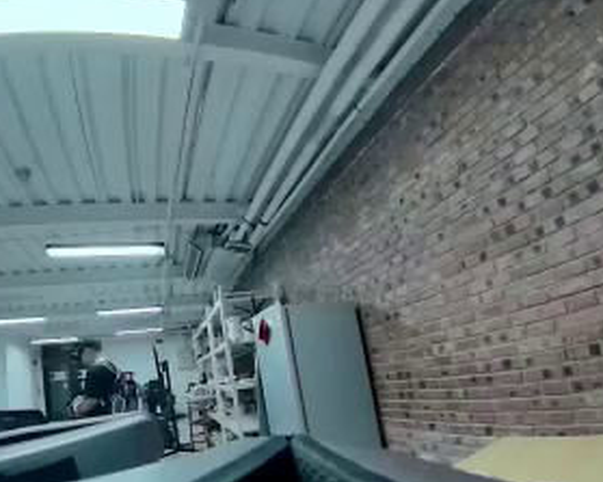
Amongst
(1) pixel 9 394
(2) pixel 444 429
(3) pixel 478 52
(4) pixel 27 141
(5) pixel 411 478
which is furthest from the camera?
(1) pixel 9 394

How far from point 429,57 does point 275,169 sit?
4.128 ft

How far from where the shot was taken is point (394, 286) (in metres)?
1.85

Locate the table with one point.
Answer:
(578, 467)

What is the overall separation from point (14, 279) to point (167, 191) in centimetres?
256.0

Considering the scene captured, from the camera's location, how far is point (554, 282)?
3.386 ft

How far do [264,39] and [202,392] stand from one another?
3809 mm

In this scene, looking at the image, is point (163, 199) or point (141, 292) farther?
point (141, 292)

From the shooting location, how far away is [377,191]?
6.506 feet

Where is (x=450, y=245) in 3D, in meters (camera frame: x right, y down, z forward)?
(0.717, 0.013, 1.489)

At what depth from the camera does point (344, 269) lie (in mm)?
2321

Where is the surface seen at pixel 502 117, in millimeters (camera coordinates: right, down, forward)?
(839, -528, 1216)

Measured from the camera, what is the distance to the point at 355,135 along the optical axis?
2.19 m

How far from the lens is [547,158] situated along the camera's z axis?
3.451 feet

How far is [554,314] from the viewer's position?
102.0cm

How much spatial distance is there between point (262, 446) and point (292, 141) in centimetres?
211.6

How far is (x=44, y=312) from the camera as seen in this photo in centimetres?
356.6

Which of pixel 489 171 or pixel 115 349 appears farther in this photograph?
pixel 115 349
